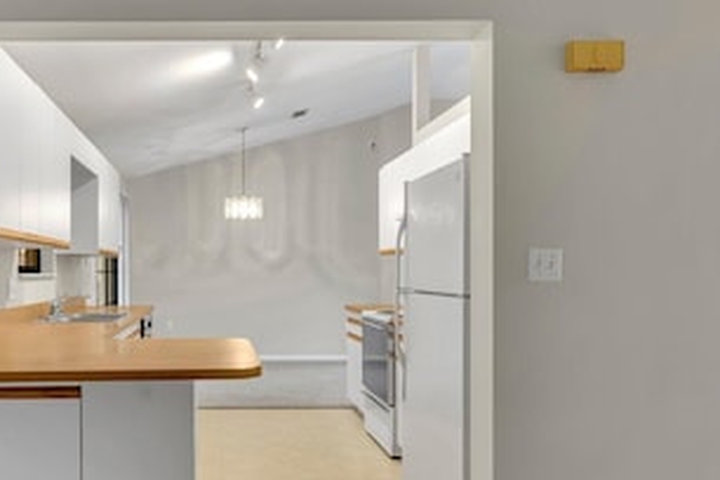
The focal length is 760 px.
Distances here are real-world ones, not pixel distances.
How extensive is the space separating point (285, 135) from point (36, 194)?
617 centimetres

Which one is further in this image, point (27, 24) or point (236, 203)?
point (236, 203)

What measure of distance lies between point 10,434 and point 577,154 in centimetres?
218

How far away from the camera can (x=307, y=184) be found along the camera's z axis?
979 centimetres

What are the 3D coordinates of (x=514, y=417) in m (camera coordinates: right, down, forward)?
(0.51, 0.62, 2.73)

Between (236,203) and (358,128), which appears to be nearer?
(236,203)

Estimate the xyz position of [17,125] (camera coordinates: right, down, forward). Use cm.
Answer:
(-144, -48, 300)

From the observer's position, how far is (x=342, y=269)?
9853 mm

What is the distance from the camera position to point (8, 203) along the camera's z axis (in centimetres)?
287

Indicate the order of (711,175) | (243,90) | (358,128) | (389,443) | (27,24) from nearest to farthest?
1. (27,24)
2. (711,175)
3. (389,443)
4. (243,90)
5. (358,128)

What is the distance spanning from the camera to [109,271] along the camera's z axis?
25.6 ft

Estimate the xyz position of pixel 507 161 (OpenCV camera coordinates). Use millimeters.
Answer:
(485, -266, 2757)

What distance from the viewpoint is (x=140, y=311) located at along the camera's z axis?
6.06 m

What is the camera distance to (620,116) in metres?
2.83

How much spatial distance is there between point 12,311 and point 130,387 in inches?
80.7

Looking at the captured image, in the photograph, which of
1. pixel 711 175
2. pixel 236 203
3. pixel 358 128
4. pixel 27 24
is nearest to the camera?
pixel 27 24

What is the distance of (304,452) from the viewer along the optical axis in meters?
4.89

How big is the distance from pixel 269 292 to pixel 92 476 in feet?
23.7

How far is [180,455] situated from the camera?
2517 mm

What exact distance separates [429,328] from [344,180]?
257 inches

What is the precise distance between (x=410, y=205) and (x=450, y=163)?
367 millimetres

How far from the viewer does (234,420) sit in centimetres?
584

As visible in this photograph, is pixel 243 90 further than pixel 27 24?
Yes
